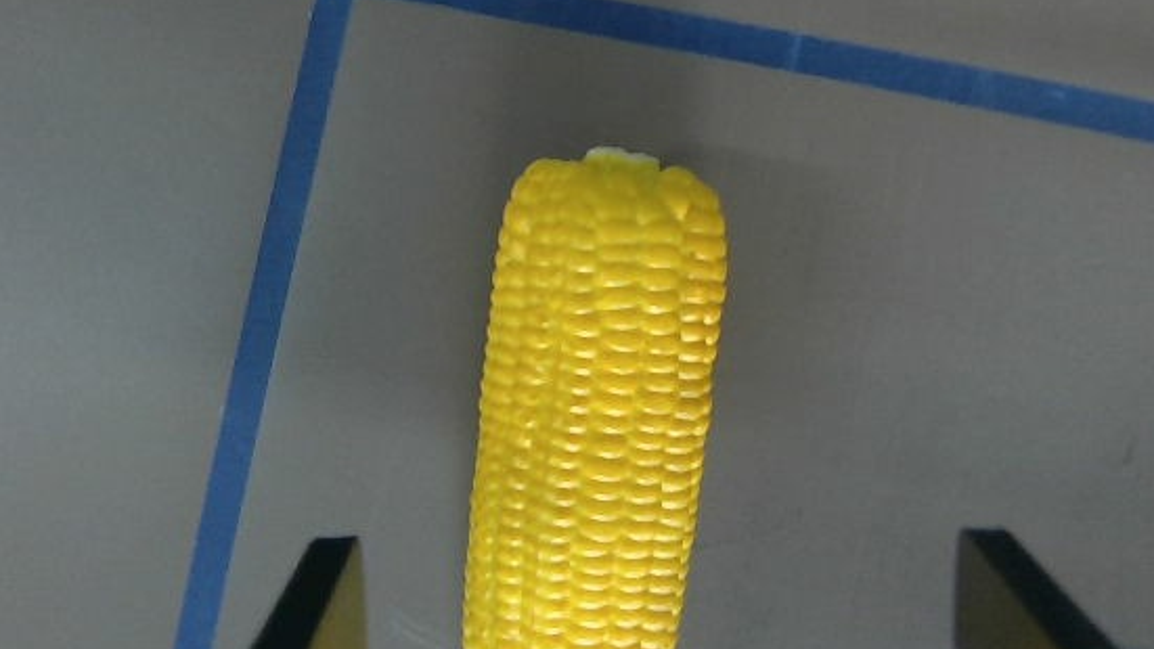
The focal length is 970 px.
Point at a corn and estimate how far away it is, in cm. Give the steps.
Position in the image: (614, 248)
Endpoints: (480, 422), (702, 446)
Apparent span = √((702 - 480)² + (446 - 422)²) = 223 px
Actual span ≈ 4.7 cm
Distance from the camera = focal length · actual span / apparent span = 970 · 4.7 / 223 = 20.4 cm
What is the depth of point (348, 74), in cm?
24.6
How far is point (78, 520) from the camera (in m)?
0.246
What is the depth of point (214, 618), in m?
0.242
